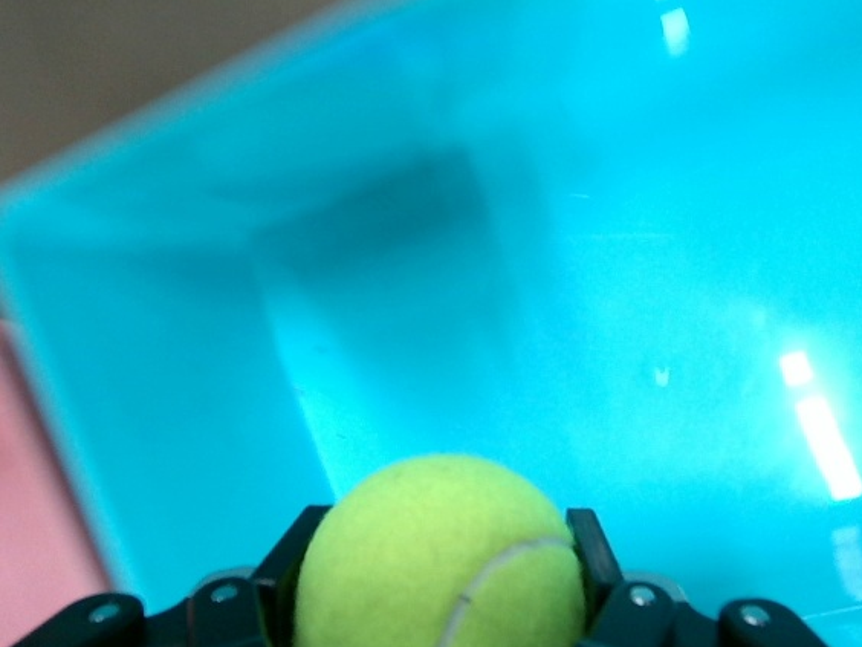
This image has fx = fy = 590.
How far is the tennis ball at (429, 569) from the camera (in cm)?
12.5
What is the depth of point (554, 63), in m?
0.203
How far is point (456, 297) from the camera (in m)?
0.250
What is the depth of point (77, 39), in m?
0.264
